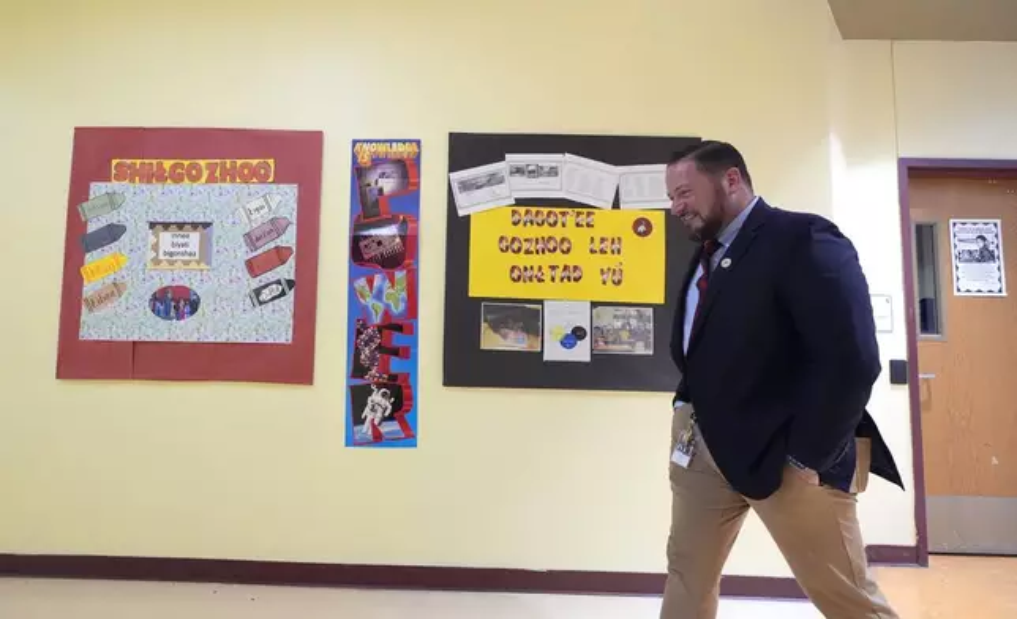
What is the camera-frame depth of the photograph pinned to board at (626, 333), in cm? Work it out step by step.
Opposite edges: (592, 330), (654, 330)
Real span parallel to the image plane ≈ 26.1 cm
Span in pixels = 654 - 592 = 62 px
Focal length ≈ 600 px
Distance = focal length × real span / span in pixels = 600 × 26.1 / 62 = 252.6 cm
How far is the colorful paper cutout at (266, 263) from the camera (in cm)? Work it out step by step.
Opposite edges: (246, 270), (292, 250)
Real span parallel to the image plane ≈ 21.7 cm
Span in pixels = √((292 - 246)² + (270 - 250)²) = 50 px
Distance = focal length × real span / span in pixels = 600 × 21.7 / 50 = 260.4 cm
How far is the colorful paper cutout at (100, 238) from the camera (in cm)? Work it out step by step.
Opposite edges: (81, 245), (126, 227)
Real span parallel to the image plane ≈ 21.0 cm
Span in pixels = √((126 - 81)² + (245 - 227)²) = 48 px
Distance = focal length × real span / span in pixels = 600 × 21.0 / 48 = 262.5 cm
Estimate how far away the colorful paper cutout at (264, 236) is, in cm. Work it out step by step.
Opposite edges: (245, 244), (289, 219)
Real span parallel to the image plane ≈ 21.9 cm
Span in pixels = √((289 - 245)² + (244 - 219)²) = 51 px
Distance = focal length × real span / span in pixels = 600 × 21.9 / 51 = 257.6 cm
